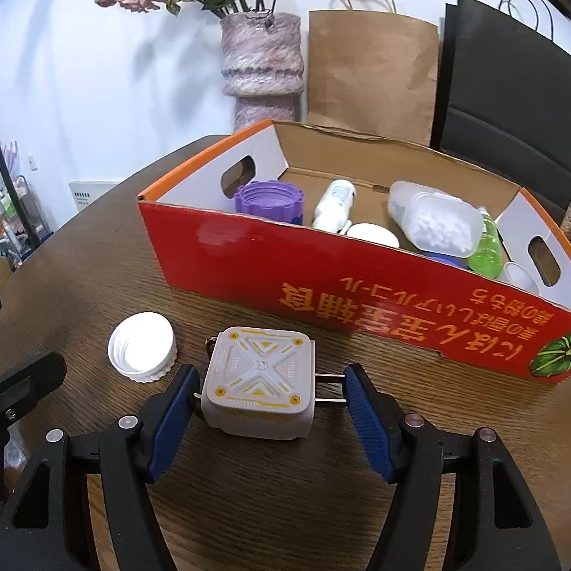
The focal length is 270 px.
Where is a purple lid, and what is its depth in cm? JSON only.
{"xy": [270, 201], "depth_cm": 19.5}
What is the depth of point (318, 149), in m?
0.284
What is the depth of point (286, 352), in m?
0.107
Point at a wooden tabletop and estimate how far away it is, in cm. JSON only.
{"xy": [253, 504], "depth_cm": 9.4}
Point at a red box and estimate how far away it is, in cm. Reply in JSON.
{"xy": [319, 279], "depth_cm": 12.8}
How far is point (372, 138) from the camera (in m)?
0.250
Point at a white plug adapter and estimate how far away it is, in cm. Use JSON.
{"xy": [259, 385], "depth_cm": 9.6}
